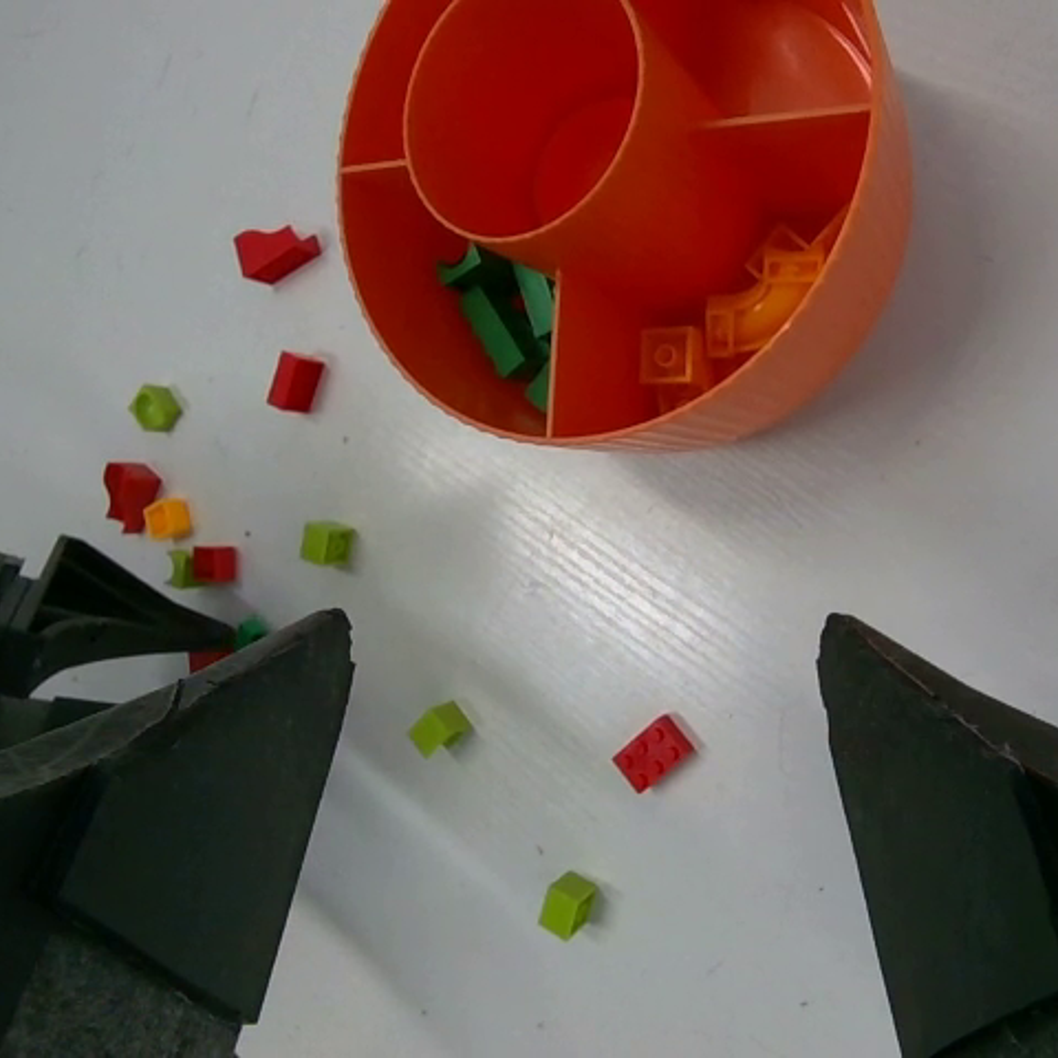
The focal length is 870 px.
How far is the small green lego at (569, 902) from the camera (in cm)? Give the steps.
Real size ≈ 2.1 cm
Edge pixels: (552, 930), (584, 878)
Size in the image = √((584 - 552)² + (930 - 878)²) = 61 px
Distance from the camera = focal length × real size / size in the image = 870 × 2.1 / 61 = 30.0 cm
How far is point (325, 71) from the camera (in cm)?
36.8
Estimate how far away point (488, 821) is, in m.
0.339
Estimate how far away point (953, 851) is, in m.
0.090
